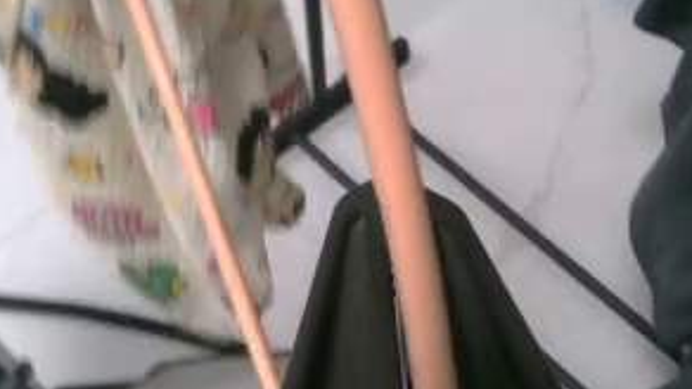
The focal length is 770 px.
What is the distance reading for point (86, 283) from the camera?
1.18 metres

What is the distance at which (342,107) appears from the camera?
1322 mm

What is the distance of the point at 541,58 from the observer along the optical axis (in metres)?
1.39

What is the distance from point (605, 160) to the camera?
127.6 cm

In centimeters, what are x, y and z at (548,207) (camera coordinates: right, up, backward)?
(32.3, -2.1, -123.5)

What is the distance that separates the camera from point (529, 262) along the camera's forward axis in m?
1.18

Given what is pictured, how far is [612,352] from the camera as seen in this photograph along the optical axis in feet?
3.64

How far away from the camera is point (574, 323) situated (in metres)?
1.13

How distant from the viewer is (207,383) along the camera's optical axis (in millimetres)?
841

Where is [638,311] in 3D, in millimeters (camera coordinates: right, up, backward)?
(431, -173, -1131)

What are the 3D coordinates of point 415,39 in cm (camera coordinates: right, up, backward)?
(12.6, 28.3, -141.8)

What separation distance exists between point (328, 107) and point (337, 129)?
39 millimetres

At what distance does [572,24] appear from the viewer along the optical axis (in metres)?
1.43

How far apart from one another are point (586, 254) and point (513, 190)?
0.507ft
